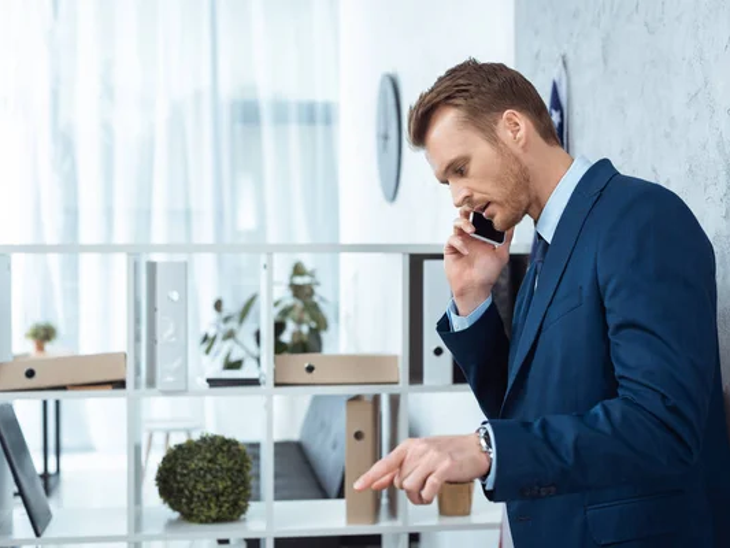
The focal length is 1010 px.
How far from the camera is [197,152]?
6746mm

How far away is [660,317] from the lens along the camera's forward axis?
1.24 metres

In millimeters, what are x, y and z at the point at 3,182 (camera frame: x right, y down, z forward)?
(-2372, -598, 6634)

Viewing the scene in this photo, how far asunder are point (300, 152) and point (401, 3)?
195cm

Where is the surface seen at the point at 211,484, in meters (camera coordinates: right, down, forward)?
(-0.43, 0.59, 2.84)

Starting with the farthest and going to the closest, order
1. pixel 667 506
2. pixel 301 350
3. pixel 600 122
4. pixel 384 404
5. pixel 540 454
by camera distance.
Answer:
pixel 301 350 > pixel 384 404 > pixel 600 122 > pixel 667 506 > pixel 540 454

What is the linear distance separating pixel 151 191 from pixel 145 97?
618 mm

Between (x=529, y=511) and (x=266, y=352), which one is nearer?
(x=529, y=511)

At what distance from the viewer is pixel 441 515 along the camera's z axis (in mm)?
2976

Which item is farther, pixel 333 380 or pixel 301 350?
pixel 301 350

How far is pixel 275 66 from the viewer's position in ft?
22.4

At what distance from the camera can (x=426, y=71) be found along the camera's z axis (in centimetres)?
454

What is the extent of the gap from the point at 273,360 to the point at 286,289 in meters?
3.81

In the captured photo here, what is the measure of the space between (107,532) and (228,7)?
467cm

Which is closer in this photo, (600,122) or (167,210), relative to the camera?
(600,122)

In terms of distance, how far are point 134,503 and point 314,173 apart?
4.25m

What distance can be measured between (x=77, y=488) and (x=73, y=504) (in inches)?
14.4

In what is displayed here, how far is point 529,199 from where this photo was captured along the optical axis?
5.22 ft

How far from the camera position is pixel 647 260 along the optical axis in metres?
1.29

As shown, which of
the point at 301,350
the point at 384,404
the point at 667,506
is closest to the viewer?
the point at 667,506

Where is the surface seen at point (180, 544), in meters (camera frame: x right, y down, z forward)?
(-0.90, 1.32, 4.93)

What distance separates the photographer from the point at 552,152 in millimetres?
1577

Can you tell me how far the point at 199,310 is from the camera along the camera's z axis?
6.71 metres
